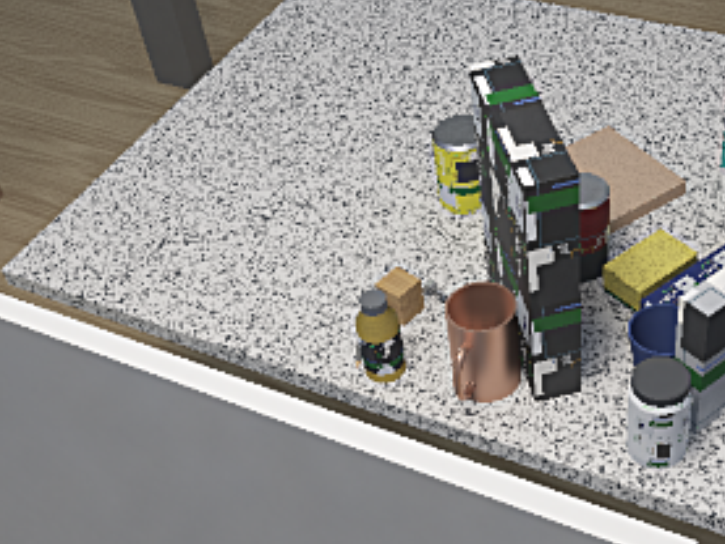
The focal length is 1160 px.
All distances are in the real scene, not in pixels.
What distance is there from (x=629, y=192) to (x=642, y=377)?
1.343 feet

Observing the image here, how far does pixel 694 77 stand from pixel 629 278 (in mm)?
469

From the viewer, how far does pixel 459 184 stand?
1481 mm

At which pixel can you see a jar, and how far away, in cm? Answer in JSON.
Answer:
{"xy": [658, 411], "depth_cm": 111.3}

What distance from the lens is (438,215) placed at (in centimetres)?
152.7

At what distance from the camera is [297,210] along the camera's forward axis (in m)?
1.577

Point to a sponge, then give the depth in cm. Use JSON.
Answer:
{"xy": [645, 268], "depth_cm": 134.2}

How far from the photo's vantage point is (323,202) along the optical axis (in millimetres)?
1581

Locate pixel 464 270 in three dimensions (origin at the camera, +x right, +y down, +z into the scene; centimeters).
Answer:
(12.7, -0.1, 144.3)

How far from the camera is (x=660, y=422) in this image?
3.676 feet

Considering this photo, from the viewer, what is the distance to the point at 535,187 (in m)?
1.069

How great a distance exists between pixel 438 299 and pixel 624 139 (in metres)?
0.362

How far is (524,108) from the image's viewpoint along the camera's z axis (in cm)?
115.2

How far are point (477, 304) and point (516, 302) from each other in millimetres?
52

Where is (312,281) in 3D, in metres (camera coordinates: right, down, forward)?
(-0.062, 0.012, 1.469)

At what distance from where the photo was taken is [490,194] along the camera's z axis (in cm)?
126.1
